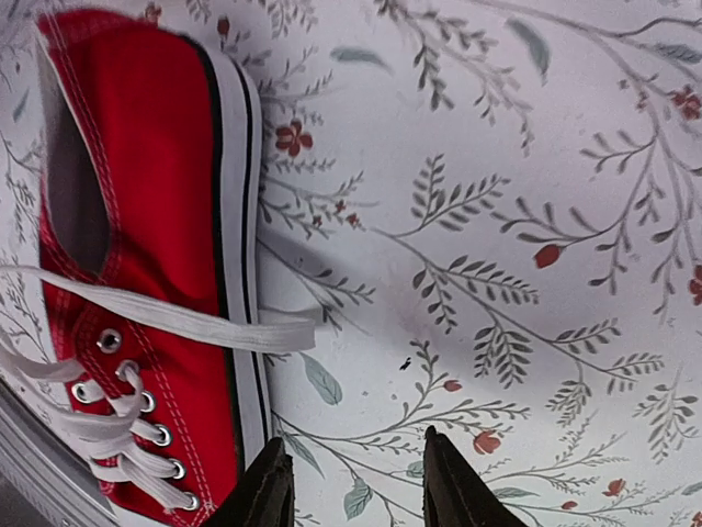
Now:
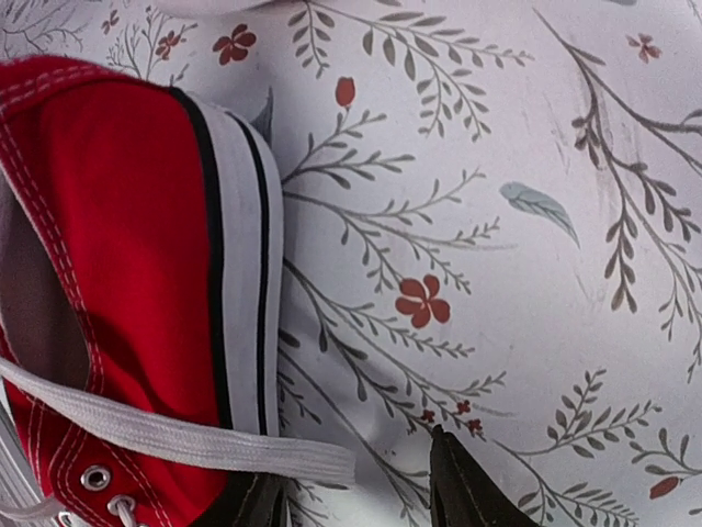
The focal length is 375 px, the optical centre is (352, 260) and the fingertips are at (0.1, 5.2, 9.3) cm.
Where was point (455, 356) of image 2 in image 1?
[323, 169]
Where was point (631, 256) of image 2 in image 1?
[437, 72]
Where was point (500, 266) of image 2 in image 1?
[340, 100]
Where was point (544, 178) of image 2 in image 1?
[358, 38]
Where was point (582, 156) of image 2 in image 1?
[384, 18]
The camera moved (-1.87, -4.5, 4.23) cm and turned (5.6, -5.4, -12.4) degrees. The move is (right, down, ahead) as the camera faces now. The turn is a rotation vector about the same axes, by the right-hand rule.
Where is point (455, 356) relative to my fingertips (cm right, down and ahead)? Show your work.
Match in image 1: (323, 169)
Lens distortion: small
Corrected for the turn = (323, 169) rotated by (-5.6, 5.4, 12.4) degrees = (374, 207)
Disparity in y = 207 - 356 = -149 px
Pixels from centre = 207 - 260 = -53 px
Depth = (focal length * move down - pixels from centre * move ahead) / disparity = (375 * (-4.5) - (-53) * 4.23) / (-149) = (-1687.5 - (-224.19)) / (-149) = -1463.31 / (-149) = 9.8 cm
Right of the camera = (x - centre x) * depth / focal length = (455 - 352) * 9.8 / 375 = 2.7 cm
Down from the camera = (y - centre y) * depth / focal length = (356 - 260) * 9.8 / 375 = 2.5 cm
Offset = (right, down, depth) - fingertips = (2.7, 2.5, 9.8) - (0.1, 5.2, 9.3) = (2.6, -2.7, 0.5) cm
If I closed now, would that point be between the fingertips? no
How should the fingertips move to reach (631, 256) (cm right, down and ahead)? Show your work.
Match in image 1: (437, 72)
Lens distortion: too large to triangulate
Depth by eye: about 7.9 cm
Right of the camera: about 7.3 cm
Down from the camera: about -0.1 cm
Offset = (right, down, depth) - fingertips = (7.3, -0.1, 7.9) - (0.1, 5.2, 9.3) = (7.2, -5.3, -1.4) cm
If I closed now, would that point be between the fingertips? no
